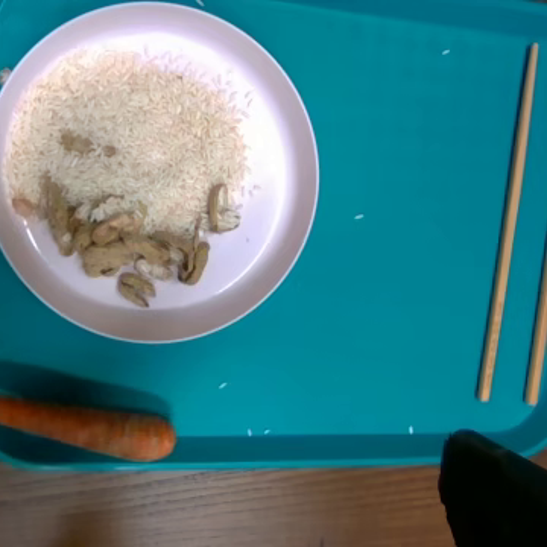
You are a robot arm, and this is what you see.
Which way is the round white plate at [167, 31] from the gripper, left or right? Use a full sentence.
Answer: To line up with the round white plate at [167, 31], the gripper must shift left.
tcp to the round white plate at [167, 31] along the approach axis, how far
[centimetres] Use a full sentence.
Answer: Counting only the direction the gripper points, the round white plate at [167, 31] is ahead of the jaw tips by 22.9 centimetres.
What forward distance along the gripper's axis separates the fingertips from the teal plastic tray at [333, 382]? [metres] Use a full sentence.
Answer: Along the gripper's pointing direction, the teal plastic tray at [333, 382] lies ahead of the fingertips by 0.195 metres.
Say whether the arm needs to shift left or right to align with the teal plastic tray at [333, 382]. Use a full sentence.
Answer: To bring the tool in line with the teal plastic tray at [333, 382], nudge it right.
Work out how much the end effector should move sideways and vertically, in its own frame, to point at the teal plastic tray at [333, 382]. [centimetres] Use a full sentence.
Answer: The alignment correction needed for the teal plastic tray at [333, 382] in the gripper's own frame is 8.4 centimetres to the right and 13.8 centimetres down.
